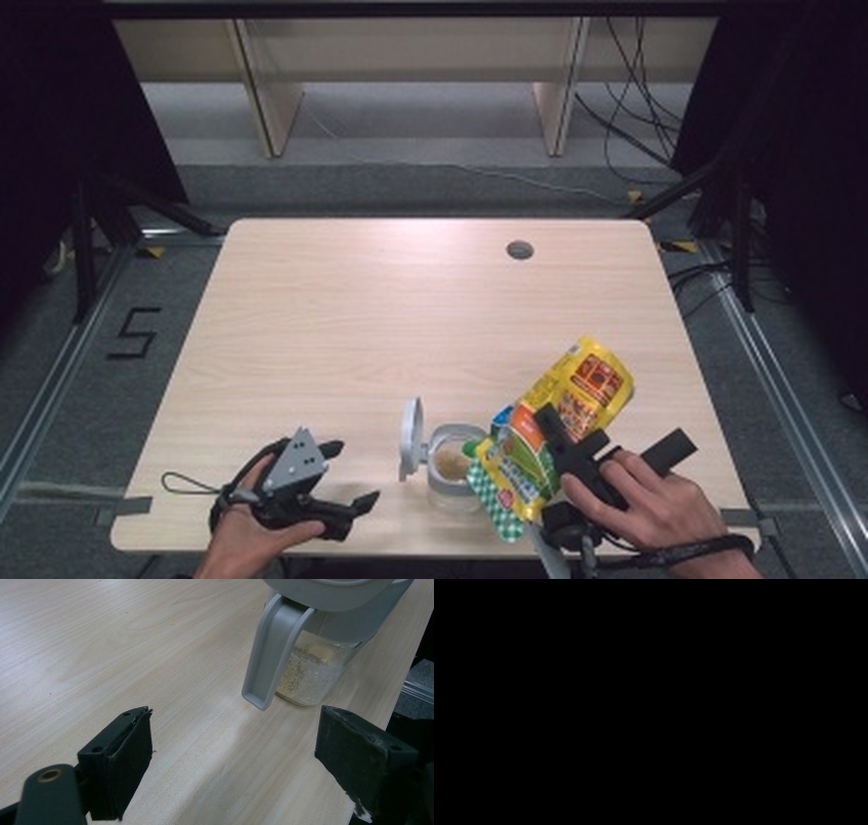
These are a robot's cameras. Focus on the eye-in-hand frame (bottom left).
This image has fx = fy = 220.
Prompt: whats closer to the camera point (x=15, y=795) or point (x=195, y=620)
Response: Point (x=15, y=795) is closest.

Prompt: At what distance from the camera does point (x=188, y=594) appear, in millimetres?
Response: Approximately 300 mm.

Prompt: How far from the camera would you say point (x=198, y=811) is, in millimetres?
Response: It's roughly 137 mm from the lens.

Prompt: Is it the grey lid at (x=273, y=651) or point (x=195, y=660) that's farther from the camera?
Response: Point (x=195, y=660) is deeper.

Prompt: Could you estimate how far point (x=140, y=741) is from the camera, in millimetres?
Response: I'd say 85 mm.

Prompt: Work out how far point (x=276, y=713) is from the camera's viewpoint. Answer in millimetres.
Response: 184 mm.

